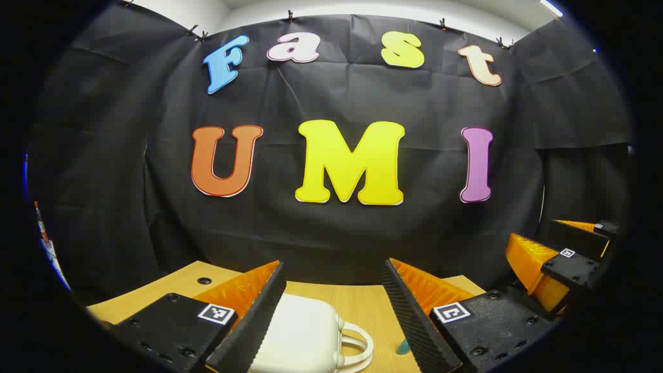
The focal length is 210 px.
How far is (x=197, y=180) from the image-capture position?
0.61 m

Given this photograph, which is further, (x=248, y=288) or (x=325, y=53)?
(x=325, y=53)

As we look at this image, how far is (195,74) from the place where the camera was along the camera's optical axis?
593 millimetres

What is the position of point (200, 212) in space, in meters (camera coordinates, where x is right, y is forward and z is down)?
(-0.474, 0.617, 0.111)

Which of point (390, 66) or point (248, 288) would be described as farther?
point (390, 66)

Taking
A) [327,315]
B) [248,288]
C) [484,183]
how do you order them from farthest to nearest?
[484,183] > [327,315] > [248,288]

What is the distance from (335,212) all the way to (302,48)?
69.0 centimetres

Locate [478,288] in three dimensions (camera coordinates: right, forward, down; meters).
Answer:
(0.497, 0.473, 0.411)

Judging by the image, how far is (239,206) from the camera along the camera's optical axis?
0.62 meters

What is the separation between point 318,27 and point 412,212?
2.933ft

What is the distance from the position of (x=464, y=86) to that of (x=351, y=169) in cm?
59.7

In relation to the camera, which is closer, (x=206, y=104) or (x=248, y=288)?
(x=248, y=288)

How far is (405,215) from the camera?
59.4 cm

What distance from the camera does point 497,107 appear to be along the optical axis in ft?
1.85

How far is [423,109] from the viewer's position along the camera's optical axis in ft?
1.91

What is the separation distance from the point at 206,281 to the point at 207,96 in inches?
29.79

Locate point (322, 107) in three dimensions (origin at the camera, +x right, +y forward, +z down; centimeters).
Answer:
(-3.0, 59.9, -28.3)

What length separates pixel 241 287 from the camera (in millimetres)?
98

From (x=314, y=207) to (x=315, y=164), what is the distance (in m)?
0.15

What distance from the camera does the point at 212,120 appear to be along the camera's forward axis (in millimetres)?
612

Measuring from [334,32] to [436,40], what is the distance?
455 mm

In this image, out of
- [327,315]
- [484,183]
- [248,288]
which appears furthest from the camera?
[484,183]

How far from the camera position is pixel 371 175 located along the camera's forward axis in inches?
23.50
